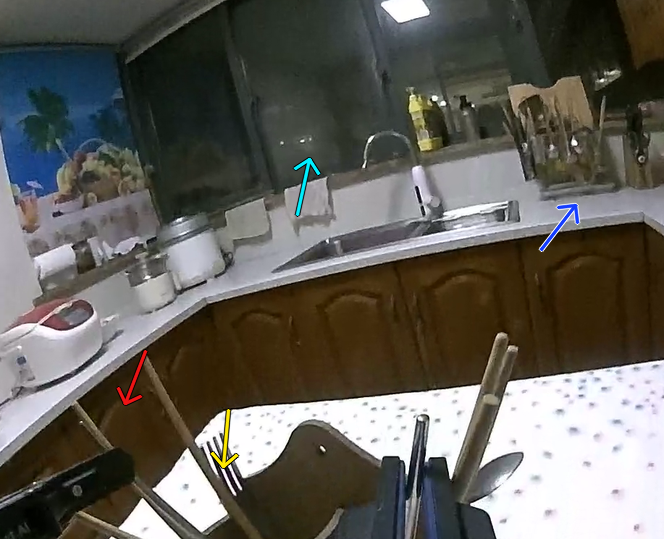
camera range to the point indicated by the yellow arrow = 0.24 metres.
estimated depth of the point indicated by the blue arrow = 1.23 metres.
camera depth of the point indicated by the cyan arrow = 2.03 metres.
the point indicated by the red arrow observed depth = 1.14 metres.
